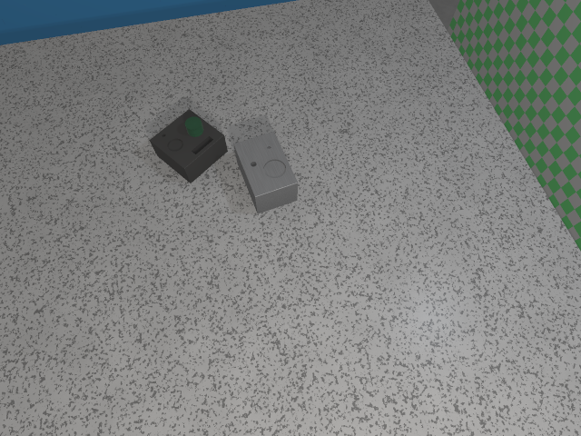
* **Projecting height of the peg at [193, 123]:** 0.6 in
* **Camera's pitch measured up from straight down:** 26°
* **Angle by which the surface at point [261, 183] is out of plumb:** 90°
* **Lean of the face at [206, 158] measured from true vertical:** 0°
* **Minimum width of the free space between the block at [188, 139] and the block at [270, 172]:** 1.0 in
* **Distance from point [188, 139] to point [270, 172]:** 5.2 in
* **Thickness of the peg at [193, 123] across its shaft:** 0.9 in
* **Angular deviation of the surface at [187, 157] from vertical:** 89°
